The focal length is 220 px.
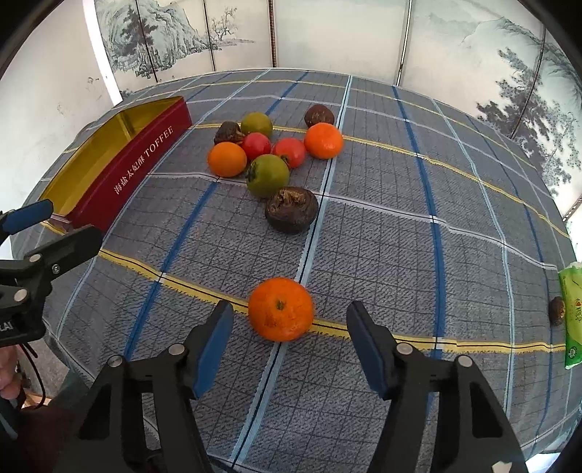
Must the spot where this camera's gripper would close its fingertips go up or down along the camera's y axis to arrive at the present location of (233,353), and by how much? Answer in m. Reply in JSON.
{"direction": "down", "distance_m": 0.029}

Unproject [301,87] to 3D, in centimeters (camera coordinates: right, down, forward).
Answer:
(2.3, -30.4, 34.7)

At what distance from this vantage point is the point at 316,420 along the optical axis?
101mm

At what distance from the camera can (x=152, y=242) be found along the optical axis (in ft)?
0.55

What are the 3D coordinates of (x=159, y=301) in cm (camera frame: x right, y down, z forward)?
(-9.6, 4.0, 14.2)

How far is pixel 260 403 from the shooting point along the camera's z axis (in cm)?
10.7

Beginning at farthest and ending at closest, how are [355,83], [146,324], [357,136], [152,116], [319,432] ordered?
[355,83], [152,116], [357,136], [146,324], [319,432]

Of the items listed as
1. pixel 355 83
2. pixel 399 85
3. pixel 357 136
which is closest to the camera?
pixel 357 136

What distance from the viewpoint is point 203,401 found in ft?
0.35

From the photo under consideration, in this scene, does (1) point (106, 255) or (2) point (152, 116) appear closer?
(1) point (106, 255)

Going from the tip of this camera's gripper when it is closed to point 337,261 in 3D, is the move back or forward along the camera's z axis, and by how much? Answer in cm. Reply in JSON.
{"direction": "forward", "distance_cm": 2.7}

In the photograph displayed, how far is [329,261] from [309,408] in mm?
100

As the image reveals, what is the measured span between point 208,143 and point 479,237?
323 millimetres

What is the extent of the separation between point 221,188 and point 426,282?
0.633 ft

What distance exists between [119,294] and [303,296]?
0.15 metres

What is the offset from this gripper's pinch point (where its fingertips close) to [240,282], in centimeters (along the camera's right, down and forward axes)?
(-3.5, -1.2, 2.1)

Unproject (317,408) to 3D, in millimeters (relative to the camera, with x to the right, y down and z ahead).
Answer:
(16, 95, 105)

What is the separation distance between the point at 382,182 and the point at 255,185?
0.12m

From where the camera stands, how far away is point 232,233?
170 mm

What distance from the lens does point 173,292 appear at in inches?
5.74

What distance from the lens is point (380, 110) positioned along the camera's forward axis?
11.63 inches

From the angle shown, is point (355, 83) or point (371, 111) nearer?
point (371, 111)

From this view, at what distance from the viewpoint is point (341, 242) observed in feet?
0.54

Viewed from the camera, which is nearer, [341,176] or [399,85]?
[341,176]

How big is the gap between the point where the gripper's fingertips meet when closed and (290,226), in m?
0.06

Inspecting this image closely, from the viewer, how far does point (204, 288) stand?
14.8 cm

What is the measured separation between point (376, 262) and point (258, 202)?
0.356 feet
